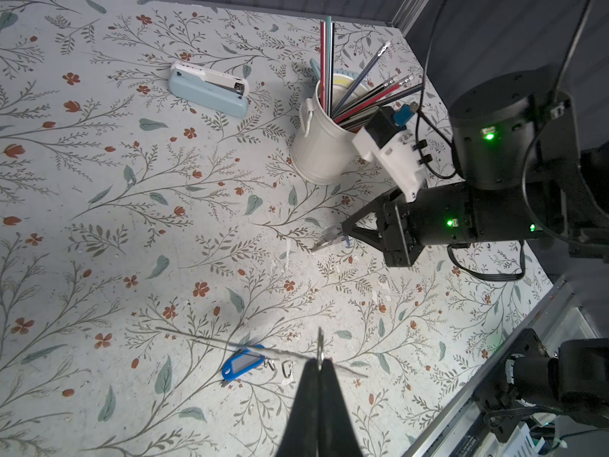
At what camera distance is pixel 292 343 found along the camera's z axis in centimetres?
31.2

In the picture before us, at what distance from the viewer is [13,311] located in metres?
0.242

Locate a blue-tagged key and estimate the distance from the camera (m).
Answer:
[243,365], 0.286 m

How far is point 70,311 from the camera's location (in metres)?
0.255

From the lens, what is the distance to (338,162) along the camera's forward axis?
35.9cm

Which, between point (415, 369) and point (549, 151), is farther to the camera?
point (415, 369)

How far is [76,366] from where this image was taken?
24.3 centimetres

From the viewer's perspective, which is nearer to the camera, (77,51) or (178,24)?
(77,51)

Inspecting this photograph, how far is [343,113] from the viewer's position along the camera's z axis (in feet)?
1.182

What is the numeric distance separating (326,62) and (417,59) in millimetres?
567

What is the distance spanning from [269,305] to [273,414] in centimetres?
10.7

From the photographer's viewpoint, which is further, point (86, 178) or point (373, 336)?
point (373, 336)

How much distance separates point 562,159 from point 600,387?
0.312m

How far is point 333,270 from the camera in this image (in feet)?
1.195

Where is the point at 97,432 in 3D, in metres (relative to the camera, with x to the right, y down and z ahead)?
(-0.179, 0.166, 0.233)

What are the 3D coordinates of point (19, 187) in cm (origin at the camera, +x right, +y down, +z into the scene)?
(-28.8, -3.9, 27.5)

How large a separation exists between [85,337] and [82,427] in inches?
2.72

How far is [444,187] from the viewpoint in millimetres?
245
